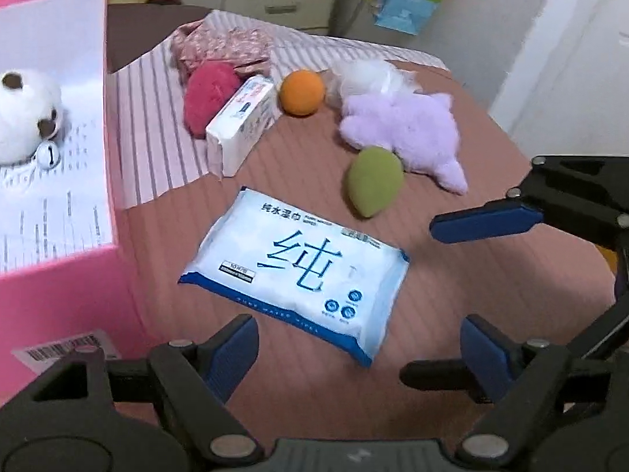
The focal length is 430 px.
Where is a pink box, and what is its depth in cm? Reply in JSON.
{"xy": [7, 303], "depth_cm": 11.8}
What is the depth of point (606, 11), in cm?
67.3
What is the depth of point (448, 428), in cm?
22.9
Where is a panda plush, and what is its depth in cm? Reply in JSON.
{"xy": [15, 115], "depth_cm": 22.5}
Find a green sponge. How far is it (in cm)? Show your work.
Position in the image: (375, 180)
Endpoints: (350, 208), (394, 154)
Size in pixels = sqrt((394 - 350)**2 + (208 - 154)**2) = 70 px
True size ~ 5.1 cm
Depth = focal length * true size / size in pixels = 430 * 5.1 / 70 = 31.3 cm
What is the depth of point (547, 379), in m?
0.082
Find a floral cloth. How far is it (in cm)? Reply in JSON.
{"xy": [226, 42], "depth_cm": 32.3}
